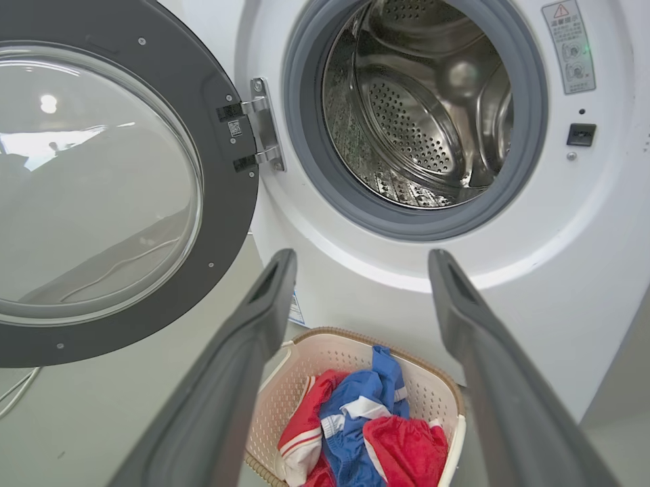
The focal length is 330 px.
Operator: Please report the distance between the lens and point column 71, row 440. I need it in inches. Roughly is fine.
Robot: 27
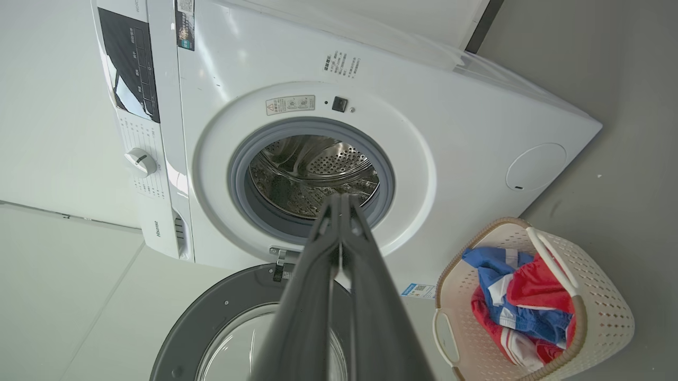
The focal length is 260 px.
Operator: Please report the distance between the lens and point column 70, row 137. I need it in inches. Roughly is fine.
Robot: 43
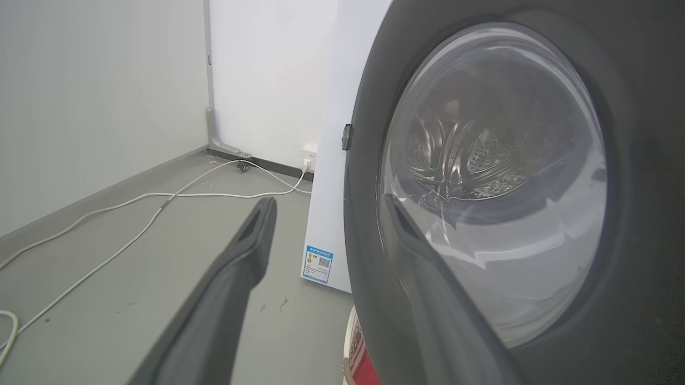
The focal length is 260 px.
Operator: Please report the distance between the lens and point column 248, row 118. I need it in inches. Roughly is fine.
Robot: 48
